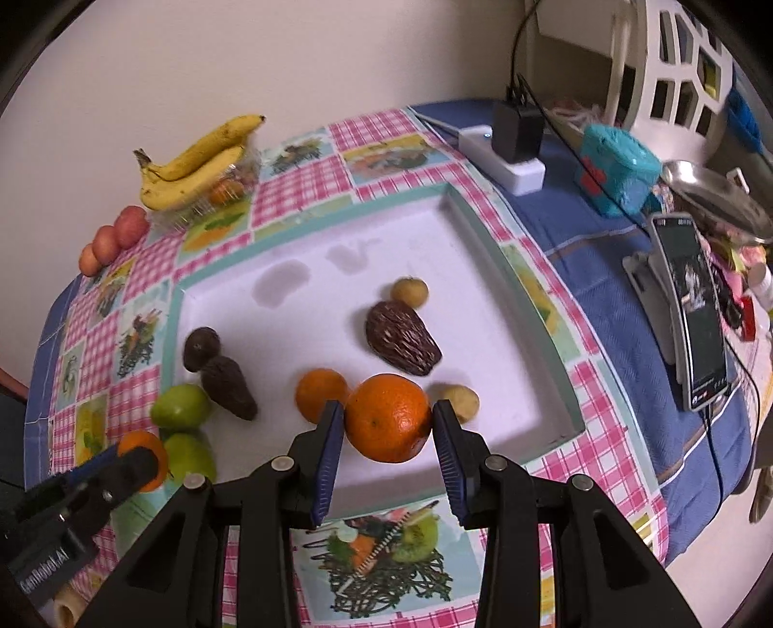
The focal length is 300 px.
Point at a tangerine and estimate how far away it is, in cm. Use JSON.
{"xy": [387, 410], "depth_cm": 11.0}
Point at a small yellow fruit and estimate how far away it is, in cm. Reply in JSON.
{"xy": [463, 397], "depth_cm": 16.4}
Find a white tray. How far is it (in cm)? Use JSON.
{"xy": [288, 310], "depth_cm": 23.7}
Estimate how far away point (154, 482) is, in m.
0.122
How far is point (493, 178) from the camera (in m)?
0.278
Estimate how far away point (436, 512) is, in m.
0.155
